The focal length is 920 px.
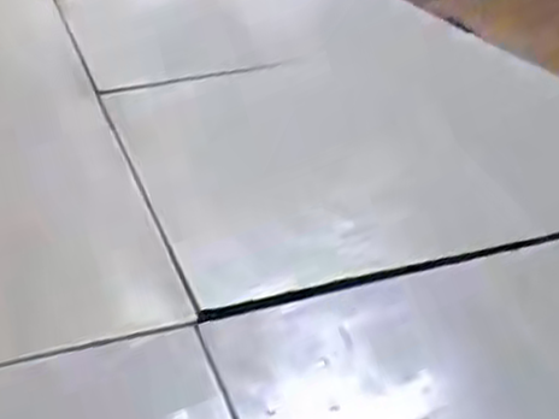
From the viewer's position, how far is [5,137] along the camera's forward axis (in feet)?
3.369

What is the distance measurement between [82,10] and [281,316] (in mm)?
1065

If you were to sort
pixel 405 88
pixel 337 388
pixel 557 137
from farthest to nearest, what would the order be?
pixel 405 88, pixel 557 137, pixel 337 388

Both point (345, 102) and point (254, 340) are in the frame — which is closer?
point (254, 340)

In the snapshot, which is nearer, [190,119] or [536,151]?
[536,151]

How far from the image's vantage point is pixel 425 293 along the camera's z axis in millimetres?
668

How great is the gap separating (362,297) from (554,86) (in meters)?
0.310

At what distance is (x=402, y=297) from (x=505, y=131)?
248mm

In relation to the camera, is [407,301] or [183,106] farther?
[183,106]

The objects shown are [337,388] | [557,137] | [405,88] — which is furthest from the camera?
[405,88]

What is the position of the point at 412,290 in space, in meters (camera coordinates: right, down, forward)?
(0.095, 0.058, 0.672)

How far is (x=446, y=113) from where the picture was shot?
89.6 cm

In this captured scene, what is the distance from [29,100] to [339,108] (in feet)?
1.302

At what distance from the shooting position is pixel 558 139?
2.643 ft

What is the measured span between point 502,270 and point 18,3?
1.199 m

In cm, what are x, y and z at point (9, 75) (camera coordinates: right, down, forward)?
(-37.0, -18.4, 123.1)

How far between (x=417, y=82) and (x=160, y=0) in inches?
30.32

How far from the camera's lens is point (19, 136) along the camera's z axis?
1028mm

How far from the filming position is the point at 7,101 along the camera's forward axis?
1.109 meters

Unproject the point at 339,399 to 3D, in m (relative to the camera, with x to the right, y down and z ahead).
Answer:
(0.038, 0.121, 0.600)

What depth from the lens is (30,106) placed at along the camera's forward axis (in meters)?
1.087

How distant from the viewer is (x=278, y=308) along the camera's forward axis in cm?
69.1

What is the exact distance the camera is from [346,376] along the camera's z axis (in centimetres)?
62.0
